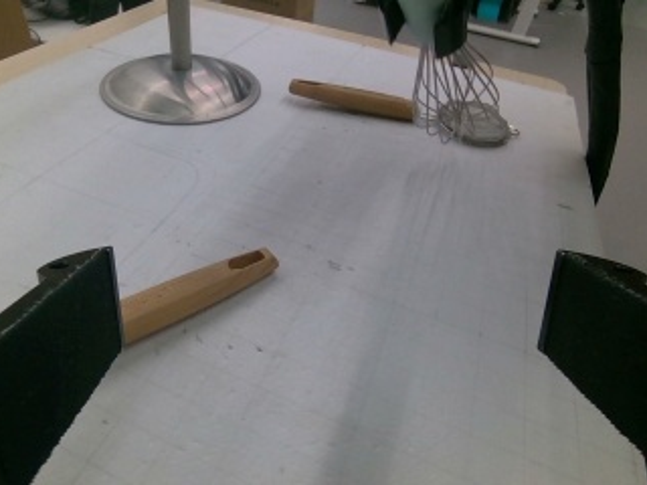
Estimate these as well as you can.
Give me the depth of the wooden handle seen at x=195, y=289. A rough figure will do.
roughly 22 centimetres
